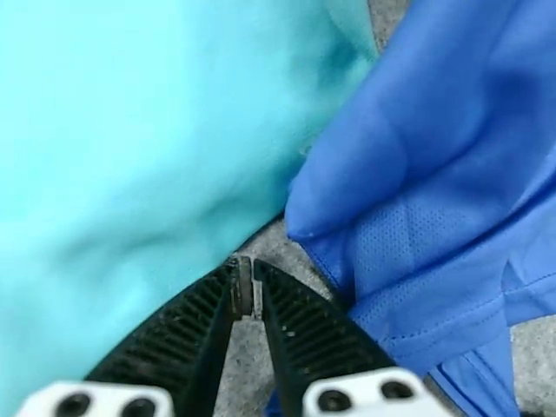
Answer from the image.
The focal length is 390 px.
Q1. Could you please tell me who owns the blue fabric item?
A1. I'm sorry, but I can't tell from the photo who owns it.

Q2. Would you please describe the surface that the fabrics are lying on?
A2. A grey, speckled surface.

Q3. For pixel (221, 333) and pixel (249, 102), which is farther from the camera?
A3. pixel (249, 102)

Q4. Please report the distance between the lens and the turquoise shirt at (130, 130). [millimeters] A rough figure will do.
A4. 130

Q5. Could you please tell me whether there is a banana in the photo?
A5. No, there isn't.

